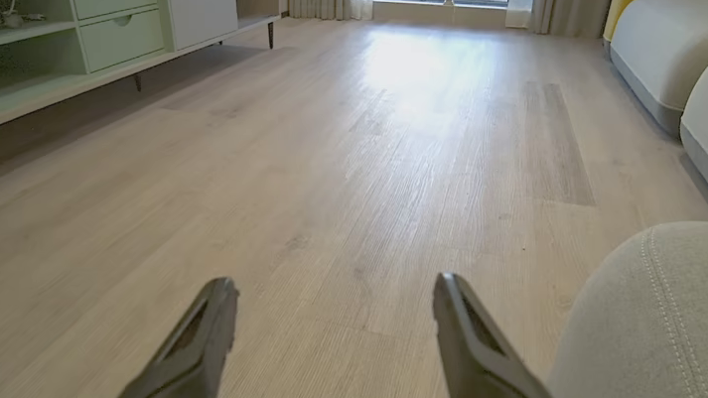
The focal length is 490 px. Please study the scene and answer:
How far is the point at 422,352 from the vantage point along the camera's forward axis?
77.5 cm

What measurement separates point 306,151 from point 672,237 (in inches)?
43.96

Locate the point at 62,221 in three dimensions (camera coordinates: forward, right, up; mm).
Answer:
(1090, -664, -53)

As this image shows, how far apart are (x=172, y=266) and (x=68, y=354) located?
0.836ft

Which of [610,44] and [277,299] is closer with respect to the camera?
[277,299]

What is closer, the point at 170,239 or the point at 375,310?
the point at 375,310

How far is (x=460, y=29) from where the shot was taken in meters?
3.295

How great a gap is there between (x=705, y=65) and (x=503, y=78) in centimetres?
83.8

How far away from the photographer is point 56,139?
4.961ft

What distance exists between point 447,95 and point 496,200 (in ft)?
2.833

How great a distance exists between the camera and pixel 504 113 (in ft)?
5.906

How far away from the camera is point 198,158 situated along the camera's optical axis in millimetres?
1411

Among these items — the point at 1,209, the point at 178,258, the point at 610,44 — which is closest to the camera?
the point at 178,258

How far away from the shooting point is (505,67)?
239.3cm

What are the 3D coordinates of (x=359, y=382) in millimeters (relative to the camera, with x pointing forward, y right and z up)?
(719, 8, -269)

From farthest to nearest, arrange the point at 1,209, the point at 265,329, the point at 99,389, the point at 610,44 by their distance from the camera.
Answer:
the point at 610,44 → the point at 1,209 → the point at 265,329 → the point at 99,389

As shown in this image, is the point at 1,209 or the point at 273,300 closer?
the point at 273,300

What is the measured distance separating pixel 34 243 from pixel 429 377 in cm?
85.7

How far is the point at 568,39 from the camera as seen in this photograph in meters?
3.043

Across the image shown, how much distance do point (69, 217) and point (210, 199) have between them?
1.052ft

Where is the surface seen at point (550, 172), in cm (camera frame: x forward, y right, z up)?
(138.7, 53.8, 7.2)

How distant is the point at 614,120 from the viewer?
5.781 ft

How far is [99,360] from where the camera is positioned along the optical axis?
2.420 ft
